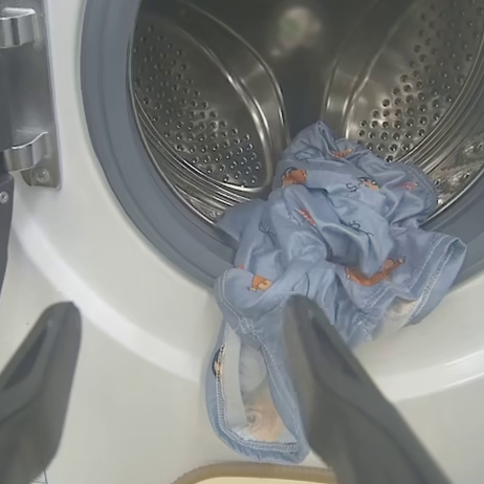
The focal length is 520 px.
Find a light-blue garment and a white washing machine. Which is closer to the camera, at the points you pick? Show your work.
Light-blue garment: pixel (337, 246), depth ~ 38.2 cm
White washing machine: pixel (109, 84), depth ~ 33.4 cm
Compare the depths: 33.4 < 38.2
Closer: white washing machine
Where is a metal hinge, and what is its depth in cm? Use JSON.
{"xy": [16, 24], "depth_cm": 30.0}
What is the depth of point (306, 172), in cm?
42.1
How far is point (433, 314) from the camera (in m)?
0.406
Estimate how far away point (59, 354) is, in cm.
9.3
